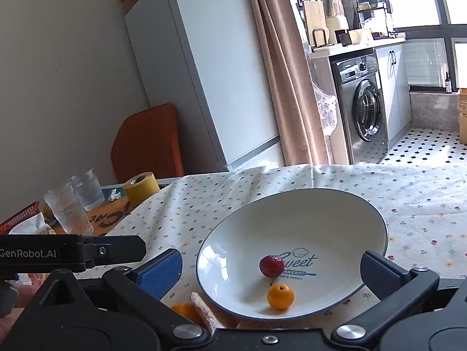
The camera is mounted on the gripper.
Q: In this image, is the small red fruit at (x=271, y=265) narrower than 1.3 centimeters?
A: no
Q: From where this photo was taken, how far away is the fridge at (x=192, y=31), in cm? Just the number.
A: 91.0
